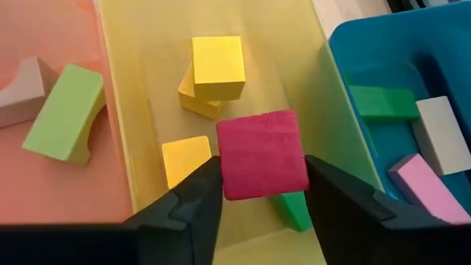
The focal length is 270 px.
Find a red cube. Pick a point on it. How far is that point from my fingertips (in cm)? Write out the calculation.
Where the fingertips would meet: at (260, 173), depth ≈ 10.9 cm
Red cube: at (263, 169), depth ≈ 9.1 cm
Forward = object depth - fingertip depth = 9.1 - 10.9 = -1.8 cm
Right of the fingertips ≈ 0.0 cm
Down from the fingertips ≈ -0.5 cm
Straight-line distance = sqrt(forward^2 + right^2 + down^2) = sqrt((-1.8)^2 + 0.0^2 + (-0.5)^2) = 1.9 cm
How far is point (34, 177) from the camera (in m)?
0.184
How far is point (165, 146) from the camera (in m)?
0.168
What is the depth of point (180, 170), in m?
0.165
